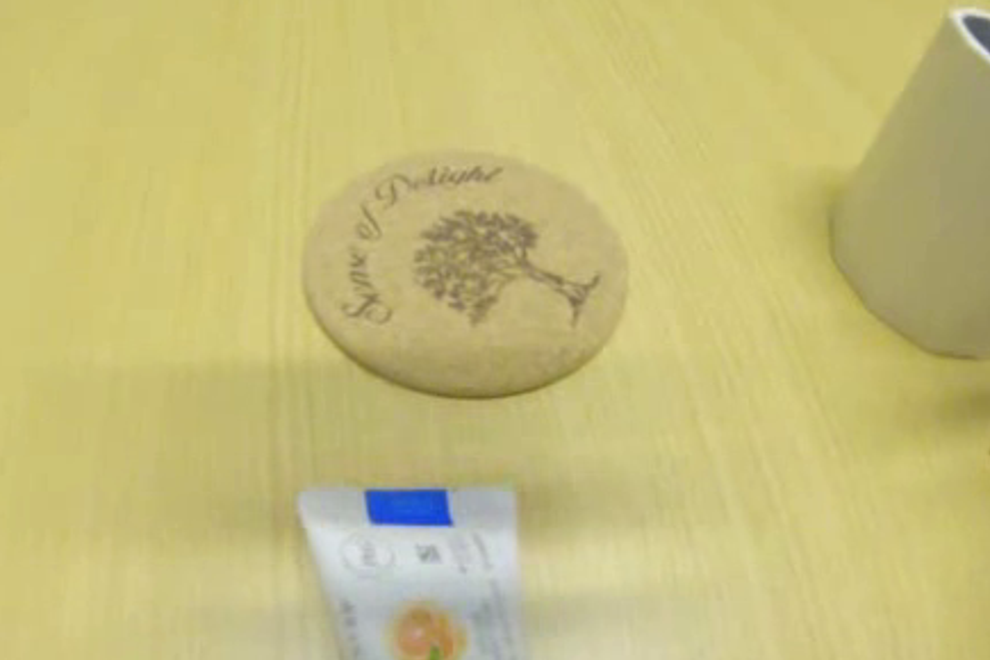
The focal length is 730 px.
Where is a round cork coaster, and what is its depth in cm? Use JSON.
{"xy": [458, 249], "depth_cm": 21.9}
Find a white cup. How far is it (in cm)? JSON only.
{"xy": [945, 233], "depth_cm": 16.5}
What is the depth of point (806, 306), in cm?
21.2
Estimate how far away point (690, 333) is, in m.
0.206
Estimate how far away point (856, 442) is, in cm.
18.6
